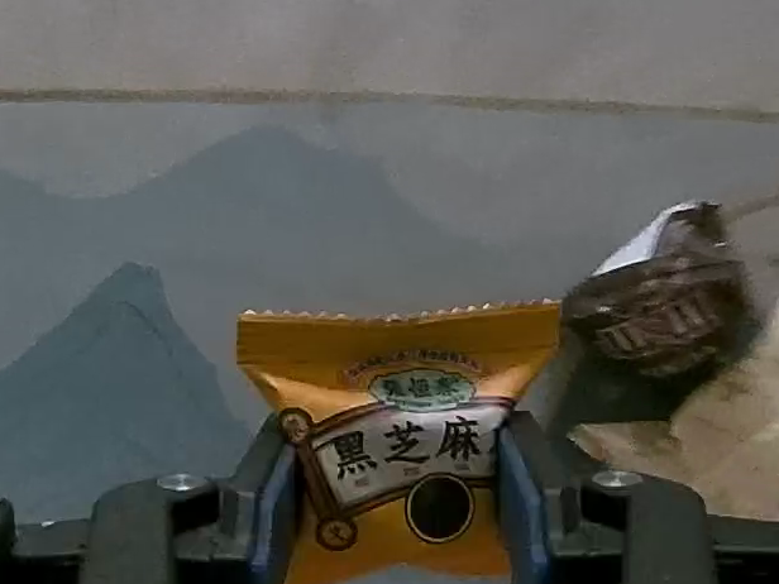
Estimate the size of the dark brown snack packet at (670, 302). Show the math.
Real size: about 4.3 cm
Edges: (606, 357), (731, 251)
Size in pixels = sqrt((731 - 606)^2 + (357 - 251)^2) = 164 px
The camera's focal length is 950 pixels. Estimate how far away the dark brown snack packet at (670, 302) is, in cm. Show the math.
Depth = focal length * real size / size in pixels = 950 * 4.3 / 164 = 24.9 cm
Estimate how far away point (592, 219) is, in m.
0.271
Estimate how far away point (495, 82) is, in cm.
28.0
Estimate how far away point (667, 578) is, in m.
0.081
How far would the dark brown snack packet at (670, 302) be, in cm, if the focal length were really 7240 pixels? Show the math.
Depth = focal length * real size / size in pixels = 7240 * 4.3 / 164 = 189.8 cm
